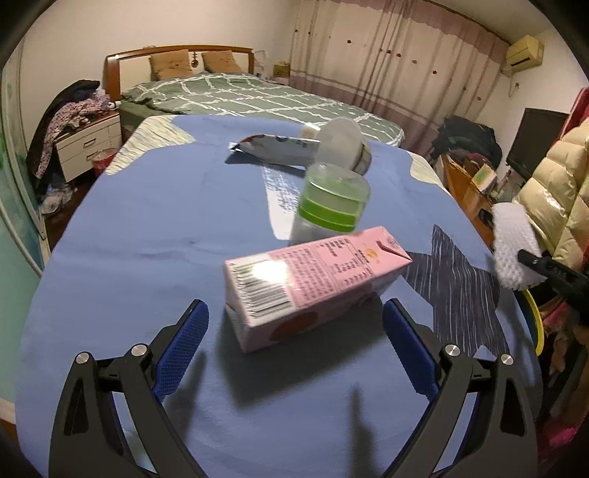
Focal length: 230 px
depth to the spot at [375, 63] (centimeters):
205.5
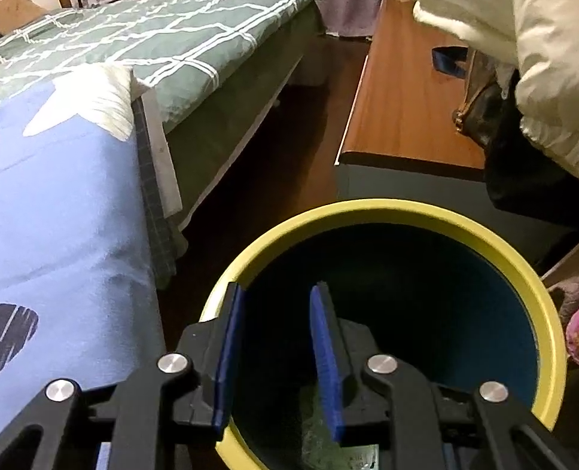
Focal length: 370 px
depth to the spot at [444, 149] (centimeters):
52.4
